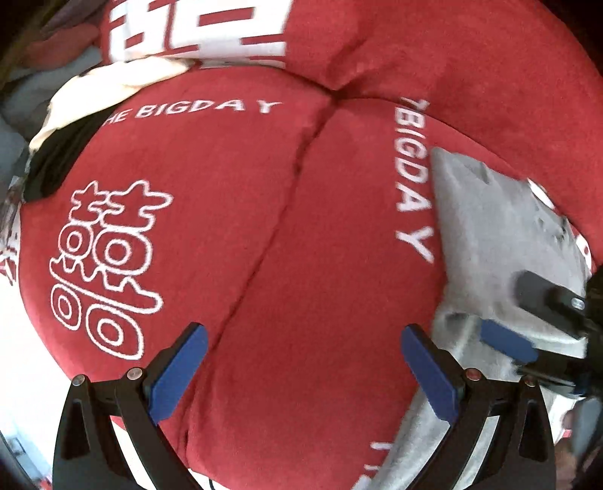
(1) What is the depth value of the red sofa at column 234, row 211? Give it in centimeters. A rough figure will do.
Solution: It's about 23 centimeters away.
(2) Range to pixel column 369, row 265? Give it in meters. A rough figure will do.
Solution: About 0.20 meters from the camera.
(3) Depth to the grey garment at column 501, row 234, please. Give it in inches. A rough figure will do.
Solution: Its depth is about 7 inches.
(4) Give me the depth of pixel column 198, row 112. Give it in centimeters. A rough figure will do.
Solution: 25 centimeters or so.
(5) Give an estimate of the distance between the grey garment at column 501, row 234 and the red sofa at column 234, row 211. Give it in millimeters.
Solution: Looks like 288 millimeters.
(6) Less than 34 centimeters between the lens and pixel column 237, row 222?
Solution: yes
